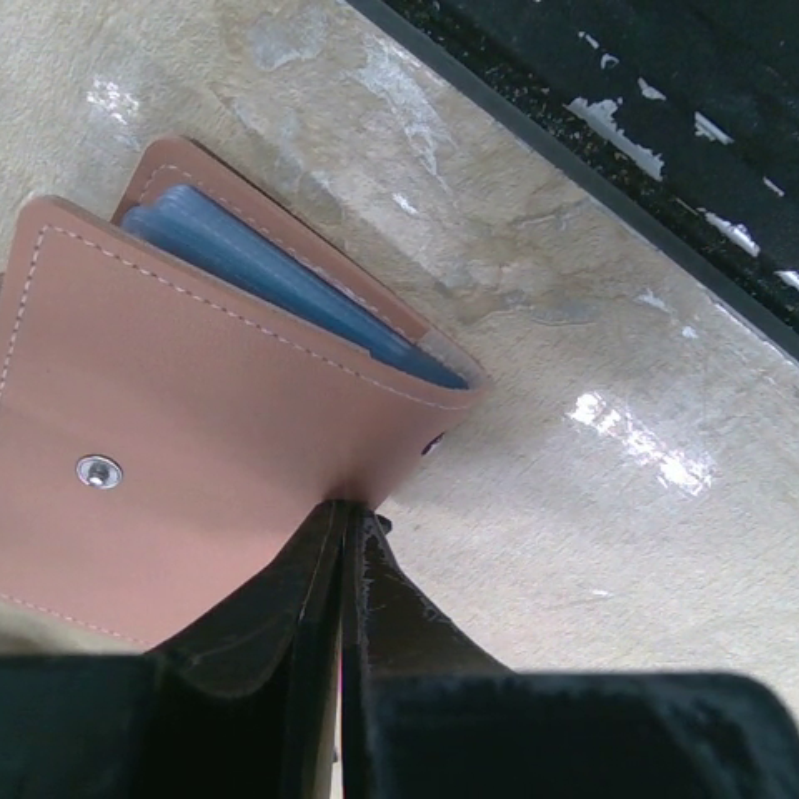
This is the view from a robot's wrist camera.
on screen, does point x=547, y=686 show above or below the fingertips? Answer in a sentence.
Point x=547, y=686 appears below the fingertips in the picture.
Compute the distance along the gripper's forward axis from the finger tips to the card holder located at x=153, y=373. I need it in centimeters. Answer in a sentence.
The approach depth from the fingertips to the card holder located at x=153, y=373 is about 0.8 cm.
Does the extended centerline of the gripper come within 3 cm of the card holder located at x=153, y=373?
Nope.
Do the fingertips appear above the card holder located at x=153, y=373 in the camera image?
Nope.
